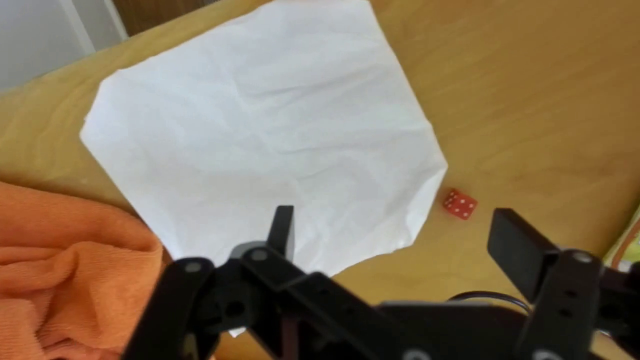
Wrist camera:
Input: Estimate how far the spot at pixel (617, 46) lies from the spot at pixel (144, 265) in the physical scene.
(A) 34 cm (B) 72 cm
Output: A
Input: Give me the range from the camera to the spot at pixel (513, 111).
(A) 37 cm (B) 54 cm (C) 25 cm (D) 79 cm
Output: C
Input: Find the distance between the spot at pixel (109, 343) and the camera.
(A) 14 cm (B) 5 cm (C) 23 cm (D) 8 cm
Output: C
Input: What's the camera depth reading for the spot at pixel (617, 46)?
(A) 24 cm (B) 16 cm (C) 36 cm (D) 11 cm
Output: A
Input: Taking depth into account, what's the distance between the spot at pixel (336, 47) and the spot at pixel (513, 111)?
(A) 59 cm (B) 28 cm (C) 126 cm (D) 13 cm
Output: D
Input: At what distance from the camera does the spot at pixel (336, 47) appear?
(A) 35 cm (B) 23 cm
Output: B
